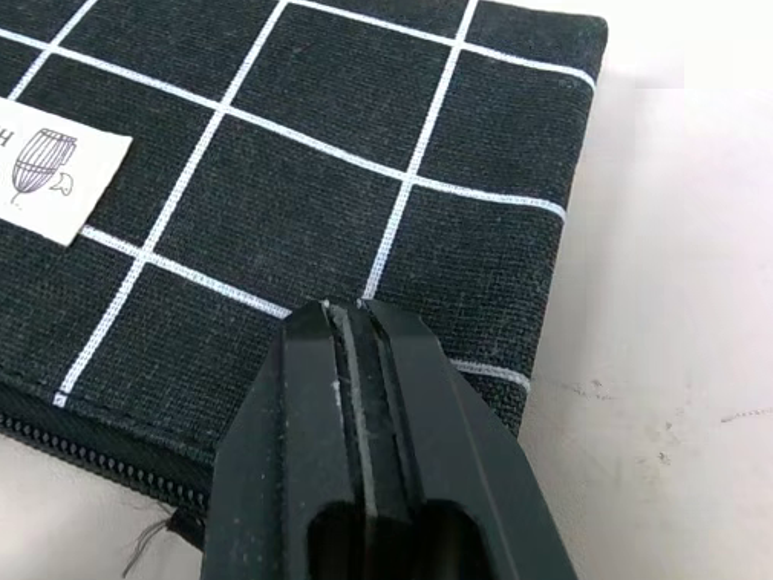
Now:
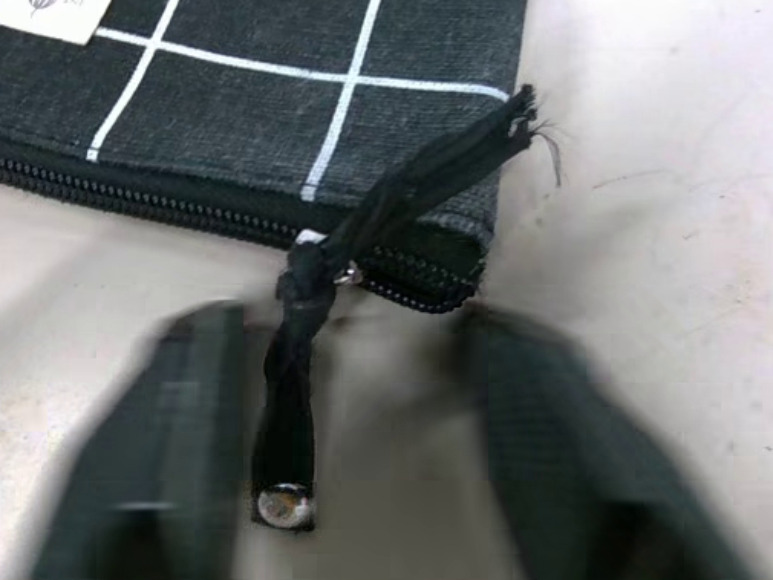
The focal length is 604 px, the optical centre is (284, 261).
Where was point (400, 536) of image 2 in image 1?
out of view
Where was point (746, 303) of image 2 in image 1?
out of view
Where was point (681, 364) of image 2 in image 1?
out of view
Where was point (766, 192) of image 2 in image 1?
out of view
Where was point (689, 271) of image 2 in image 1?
out of view
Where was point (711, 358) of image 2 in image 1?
out of view
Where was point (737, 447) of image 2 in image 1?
out of view
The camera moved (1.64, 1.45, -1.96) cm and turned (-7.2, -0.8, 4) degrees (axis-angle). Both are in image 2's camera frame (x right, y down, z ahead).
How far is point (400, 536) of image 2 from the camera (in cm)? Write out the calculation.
In image 1: out of view, so can't triangulate
Estimated depth ~ 8.7 cm
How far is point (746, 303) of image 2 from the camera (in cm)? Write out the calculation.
In image 1: out of view, so can't triangulate
Estimated depth ~ 9.9 cm
